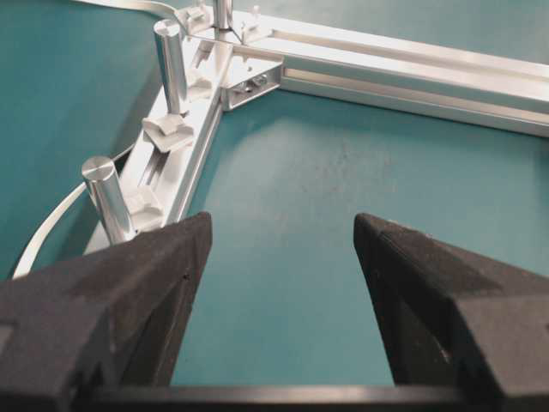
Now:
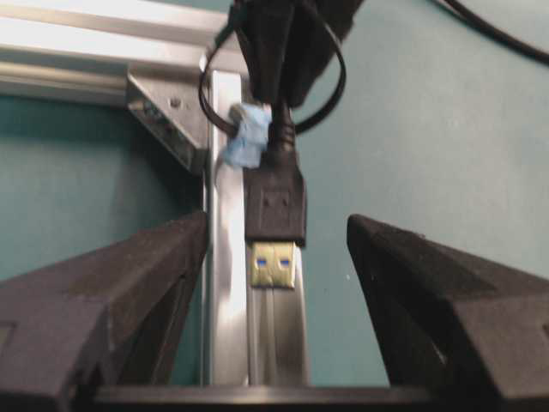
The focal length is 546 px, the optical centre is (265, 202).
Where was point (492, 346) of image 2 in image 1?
on the gripper
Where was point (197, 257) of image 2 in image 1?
on the gripper
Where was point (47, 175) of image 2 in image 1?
[530, 176]
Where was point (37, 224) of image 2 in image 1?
[531, 204]
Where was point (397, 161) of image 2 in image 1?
out of view
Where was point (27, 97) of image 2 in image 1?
[506, 128]
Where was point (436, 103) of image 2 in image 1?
out of view
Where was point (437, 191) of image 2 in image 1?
out of view
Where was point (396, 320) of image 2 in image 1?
on the gripper
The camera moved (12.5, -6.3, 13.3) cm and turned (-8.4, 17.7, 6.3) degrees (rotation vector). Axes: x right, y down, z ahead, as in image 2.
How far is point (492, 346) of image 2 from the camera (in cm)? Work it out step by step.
In image 1: it moves with the camera, so can't triangulate
Estimated depth: about 8.2 cm
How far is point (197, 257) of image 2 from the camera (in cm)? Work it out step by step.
In image 1: it moves with the camera, so can't triangulate
Estimated depth: about 15.2 cm
